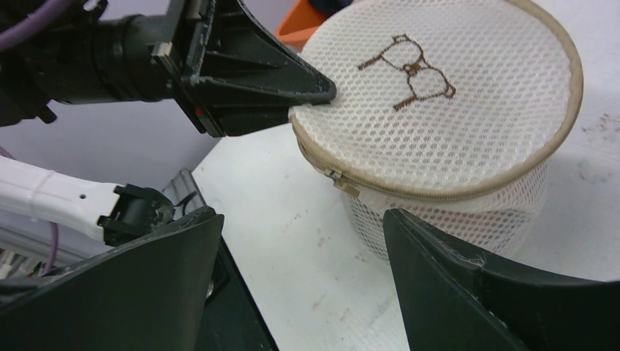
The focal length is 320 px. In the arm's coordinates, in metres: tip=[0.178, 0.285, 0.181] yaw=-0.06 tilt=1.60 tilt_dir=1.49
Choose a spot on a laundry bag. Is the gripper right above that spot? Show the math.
Laundry bag: pixel (442, 127)
Spot straight below the gripper: (433, 316)
Gap right in the image ~ 0.069 m
Gap up in the image ~ 0.044 m
Image right, in the arm's axes = (cos(yaw), sin(yaw)) = (cos(-0.06), sin(-0.06)) = (0.998, -0.060)
Image up, in the arm's axes = (-sin(yaw), cos(yaw)) = (0.060, 0.998)
Move = gap right * image right + gap up * image up = 0.069 * (0.998, -0.060) + 0.044 * (0.060, 0.998) = (0.072, 0.040) m
Target = tip + move = (0.178, 0.285) + (0.072, 0.040) = (0.250, 0.325) m
Length of the move = sqrt(0.072**2 + 0.040**2) = 0.082 m
Lined up (within 0.02 m)? 0.082 >= 0.02, so no
